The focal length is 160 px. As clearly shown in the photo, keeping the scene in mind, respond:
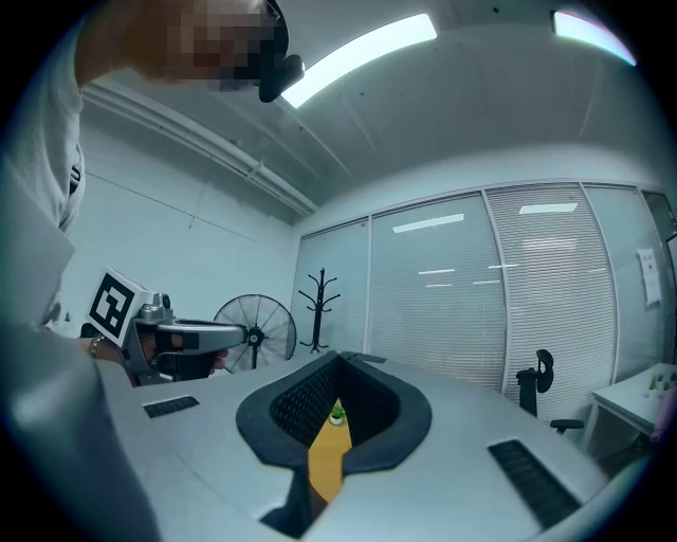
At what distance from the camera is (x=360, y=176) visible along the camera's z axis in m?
1.76

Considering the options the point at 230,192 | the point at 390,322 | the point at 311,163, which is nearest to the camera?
the point at 390,322

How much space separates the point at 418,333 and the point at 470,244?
774 mm

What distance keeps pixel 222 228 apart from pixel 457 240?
2.23m

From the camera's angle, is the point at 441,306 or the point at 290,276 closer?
the point at 441,306

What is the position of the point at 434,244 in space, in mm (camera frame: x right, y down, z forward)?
(738, -224, 1150)

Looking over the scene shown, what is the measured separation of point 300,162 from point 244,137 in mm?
857

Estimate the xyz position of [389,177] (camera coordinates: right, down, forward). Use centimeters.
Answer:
(52.1, -101.6, 152.0)

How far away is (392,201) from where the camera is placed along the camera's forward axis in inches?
56.38

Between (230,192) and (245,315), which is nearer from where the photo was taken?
(245,315)

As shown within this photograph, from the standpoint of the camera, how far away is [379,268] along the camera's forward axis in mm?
1380

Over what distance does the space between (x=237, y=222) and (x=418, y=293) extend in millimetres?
2001

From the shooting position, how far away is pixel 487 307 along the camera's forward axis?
0.83 m

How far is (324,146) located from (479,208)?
1.56 meters

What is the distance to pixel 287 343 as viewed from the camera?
1.35 m

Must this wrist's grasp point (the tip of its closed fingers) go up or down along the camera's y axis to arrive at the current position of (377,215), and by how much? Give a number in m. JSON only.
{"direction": "up", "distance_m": 0.621}

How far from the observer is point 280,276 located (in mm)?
1946

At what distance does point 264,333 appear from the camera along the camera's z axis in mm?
1295

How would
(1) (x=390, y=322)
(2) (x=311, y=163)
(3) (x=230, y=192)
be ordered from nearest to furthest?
1. (1) (x=390, y=322)
2. (3) (x=230, y=192)
3. (2) (x=311, y=163)

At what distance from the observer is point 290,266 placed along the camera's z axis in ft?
6.79

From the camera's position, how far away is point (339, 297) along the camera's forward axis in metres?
1.55

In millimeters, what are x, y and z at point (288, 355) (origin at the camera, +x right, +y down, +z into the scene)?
(-483, 759, 1323)

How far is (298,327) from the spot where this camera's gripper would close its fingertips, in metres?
1.81

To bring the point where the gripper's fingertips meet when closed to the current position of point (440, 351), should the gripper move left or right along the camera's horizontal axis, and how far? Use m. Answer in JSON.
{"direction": "right", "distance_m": 0.702}

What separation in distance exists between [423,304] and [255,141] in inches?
107.18

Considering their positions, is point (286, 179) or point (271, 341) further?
point (286, 179)

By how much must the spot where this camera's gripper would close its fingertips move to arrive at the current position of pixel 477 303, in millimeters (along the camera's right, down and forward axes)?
(931, 157, 769)
